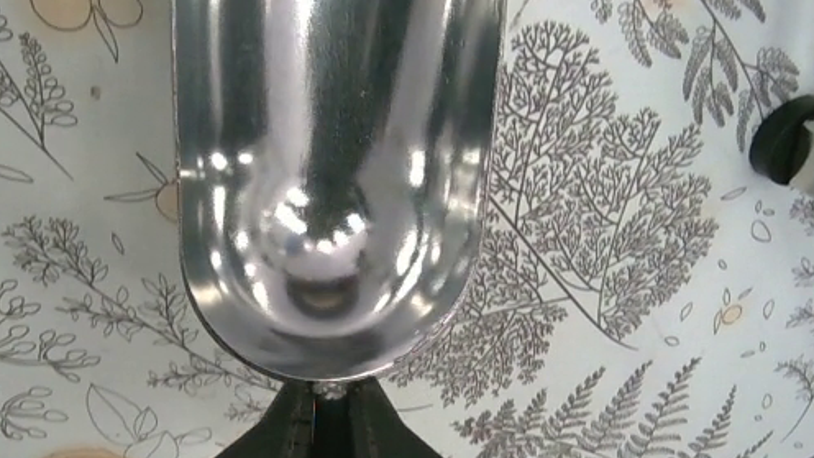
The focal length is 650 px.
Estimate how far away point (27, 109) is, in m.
0.132
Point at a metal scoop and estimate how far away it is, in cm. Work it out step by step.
Location: (337, 25)
Edge pixels: (178, 141), (489, 141)
Size in pixels = 489 - 178 = 311 px
Actual size ~ 6.0 cm
Depth = focal length * actual size / size in pixels = 650 * 6.0 / 311 = 12.5 cm
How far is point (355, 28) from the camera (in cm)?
11.6
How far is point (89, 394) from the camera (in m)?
0.178
